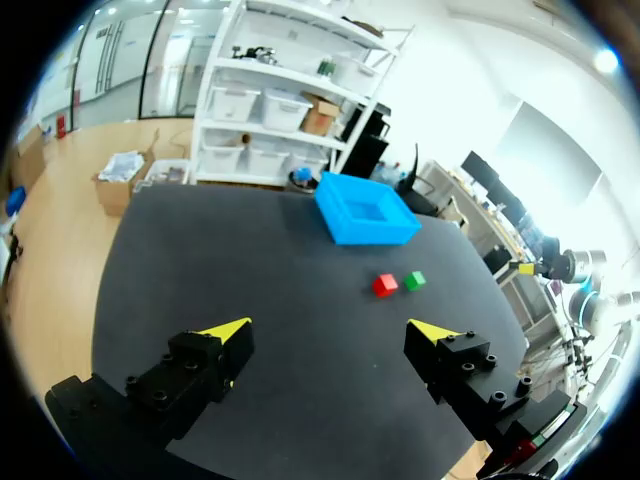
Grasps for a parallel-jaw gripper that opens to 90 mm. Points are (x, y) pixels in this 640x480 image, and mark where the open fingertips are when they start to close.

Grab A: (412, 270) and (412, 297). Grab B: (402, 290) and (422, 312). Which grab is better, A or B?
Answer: A

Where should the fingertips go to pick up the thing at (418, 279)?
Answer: [[402, 272], [421, 293]]

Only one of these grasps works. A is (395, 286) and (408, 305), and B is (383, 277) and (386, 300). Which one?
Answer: B

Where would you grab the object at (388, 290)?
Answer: [[372, 275], [393, 298]]

